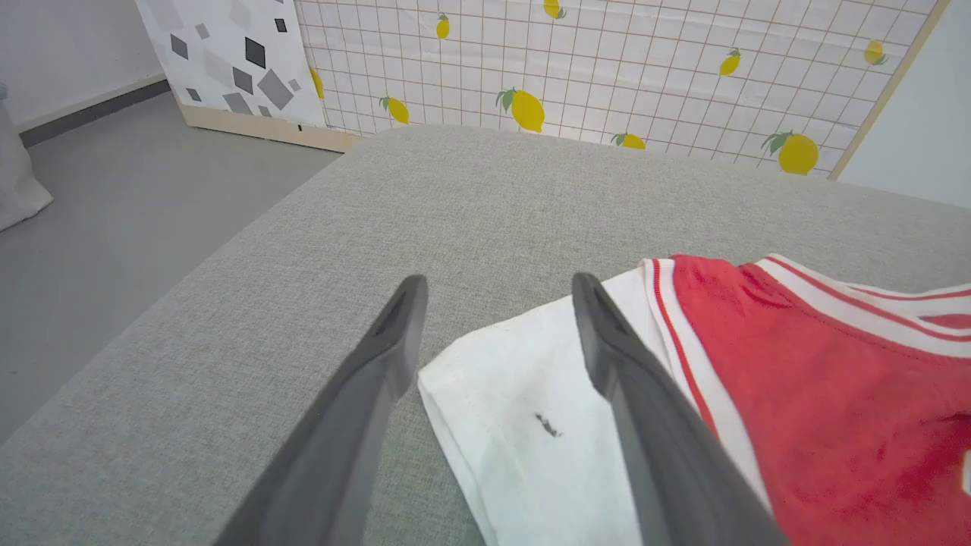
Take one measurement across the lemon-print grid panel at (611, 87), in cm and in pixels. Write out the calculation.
True span ≈ 121.7 cm
Opposite edges: (325, 87), (884, 87)
Span in pixels = 884 - 325 = 559 px
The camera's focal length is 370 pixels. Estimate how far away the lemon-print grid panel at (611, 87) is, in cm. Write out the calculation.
Distance = focal length * true span / span in pixels = 370 * 121.7 / 559 = 80.6 cm
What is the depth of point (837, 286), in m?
0.205
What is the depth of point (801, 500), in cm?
12.6
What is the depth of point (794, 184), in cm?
31.7
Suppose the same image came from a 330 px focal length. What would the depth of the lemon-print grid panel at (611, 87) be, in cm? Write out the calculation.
Distance = focal length * true span / span in pixels = 330 * 121.7 / 559 = 71.8 cm
